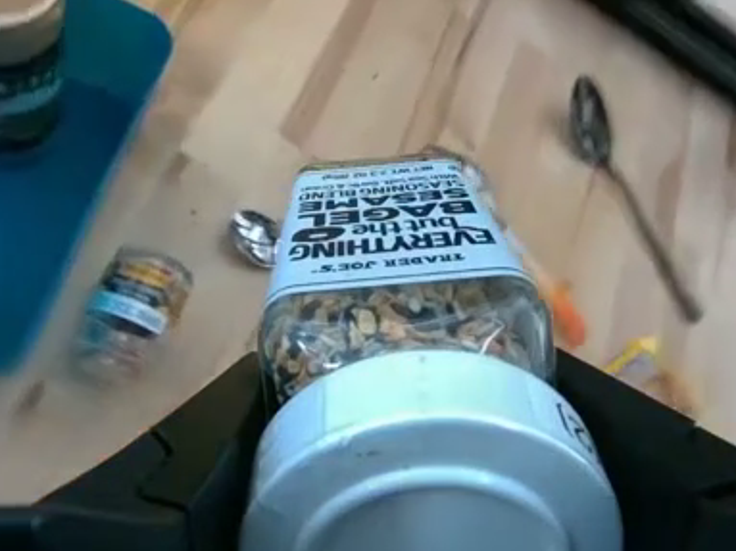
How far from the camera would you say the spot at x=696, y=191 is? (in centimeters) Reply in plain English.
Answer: That's 53.3 cm.
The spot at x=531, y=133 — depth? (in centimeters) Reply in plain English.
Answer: Maybe 47.3 cm.
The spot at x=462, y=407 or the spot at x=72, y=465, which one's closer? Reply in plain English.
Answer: the spot at x=462, y=407
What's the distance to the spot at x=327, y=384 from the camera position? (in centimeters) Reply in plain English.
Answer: The spot at x=327, y=384 sits about 7.3 cm away.
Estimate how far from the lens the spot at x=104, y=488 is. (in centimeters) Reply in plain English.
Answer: The spot at x=104, y=488 sits about 6.0 cm away.
